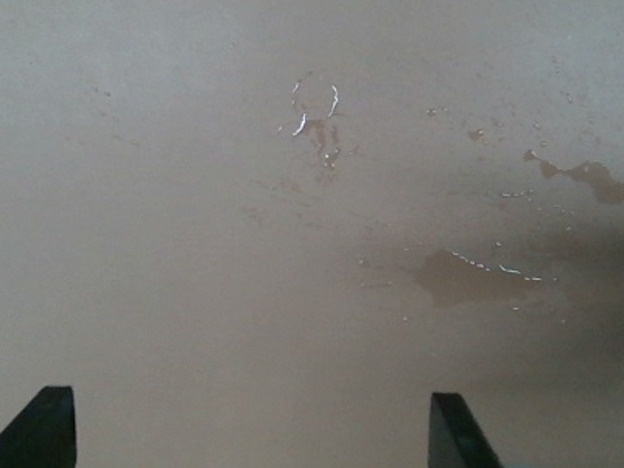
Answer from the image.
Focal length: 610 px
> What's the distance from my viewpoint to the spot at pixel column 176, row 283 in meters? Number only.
0.628
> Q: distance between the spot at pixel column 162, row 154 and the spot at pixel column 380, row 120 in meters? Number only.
0.220
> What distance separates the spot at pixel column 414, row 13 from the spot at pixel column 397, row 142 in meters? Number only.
0.125
